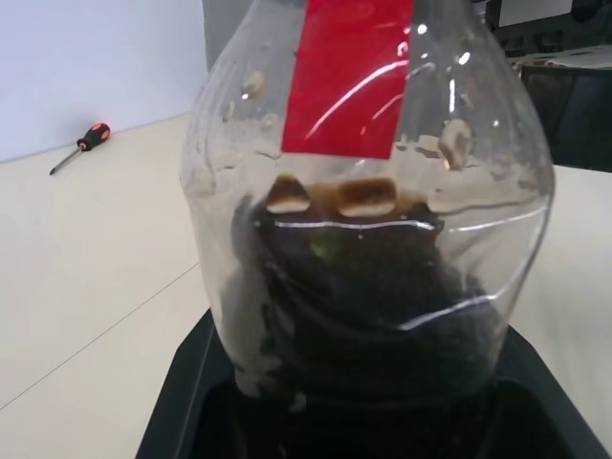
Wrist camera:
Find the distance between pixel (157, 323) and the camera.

25.2 cm

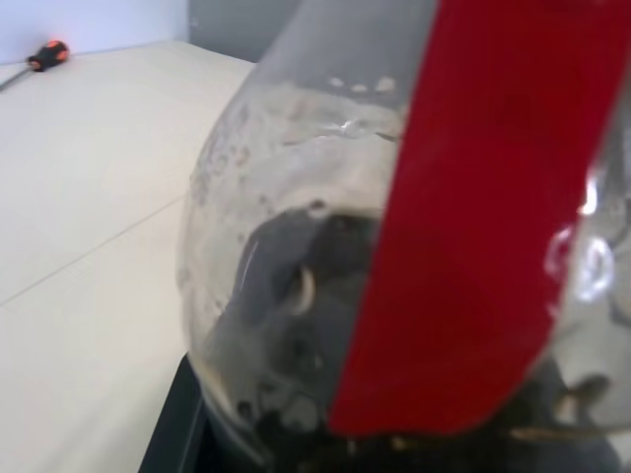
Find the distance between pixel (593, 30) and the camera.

10.4 cm

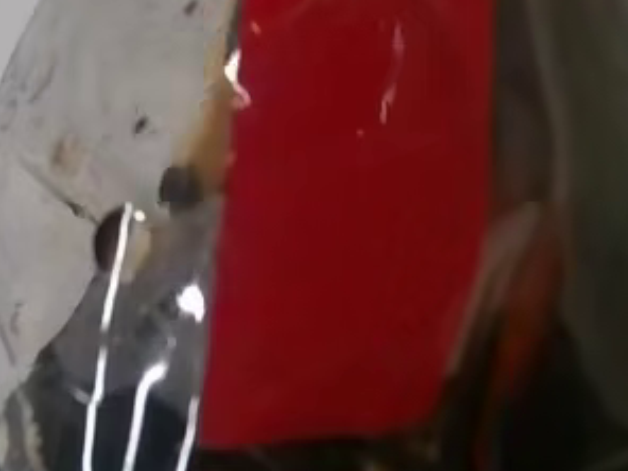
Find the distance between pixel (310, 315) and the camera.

8.0 cm

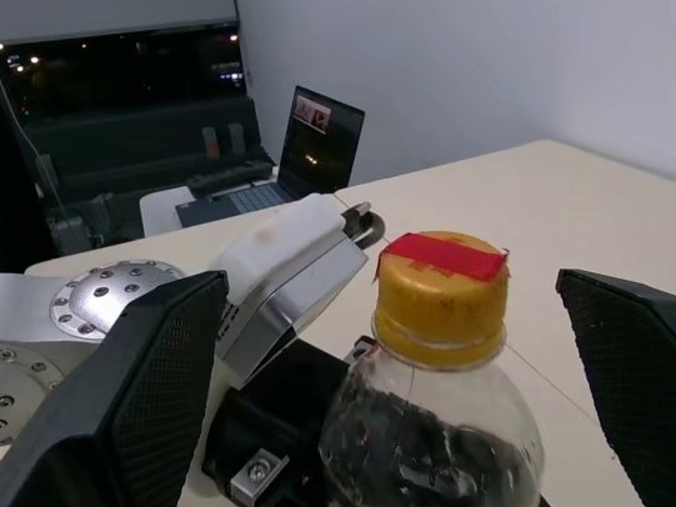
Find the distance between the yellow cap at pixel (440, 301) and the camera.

9.1 cm

